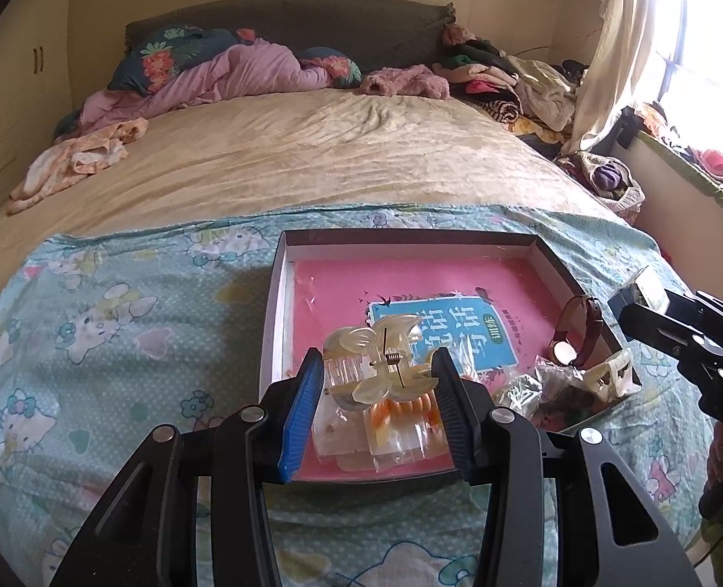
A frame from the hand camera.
Q1. In three-dimensional space, how far apart are the spot at pixel 491,96 and the spot at pixel 285,152, in inches? Number only.
A1. 51

Q2. Say the depth of the spot at pixel 290,279. Use inches. Number only.
A2. 11

Q3. Depth-wise, which is further back, the spot at pixel 467,420 or the spot at pixel 534,182?
A3. spot at pixel 534,182

Q4. What's the distance to the spot at pixel 169,108 from the camera position, in inches? Number only.
A4. 36

Q5. Could you tell me how far apart the spot at pixel 534,182 and the spot at pixel 243,275 really are, in inches? Number only.
A5. 24

Q6. In this picture, how far from the camera is the spot at pixel 491,96, in inches? Number only.
A6. 49

